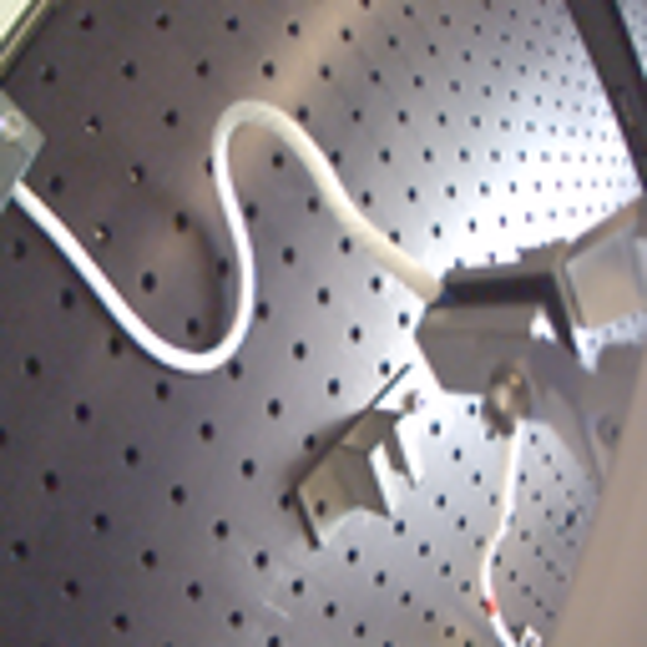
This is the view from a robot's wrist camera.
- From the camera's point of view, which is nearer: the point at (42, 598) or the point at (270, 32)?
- The point at (42, 598)
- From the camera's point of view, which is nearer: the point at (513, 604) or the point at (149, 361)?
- The point at (149, 361)
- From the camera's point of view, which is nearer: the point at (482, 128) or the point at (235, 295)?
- The point at (235, 295)
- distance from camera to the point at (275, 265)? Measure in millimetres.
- 258 mm
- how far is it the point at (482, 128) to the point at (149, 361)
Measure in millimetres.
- 250 mm
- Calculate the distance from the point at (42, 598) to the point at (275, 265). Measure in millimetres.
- 158 mm
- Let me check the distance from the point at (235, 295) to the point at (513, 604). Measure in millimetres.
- 276 mm
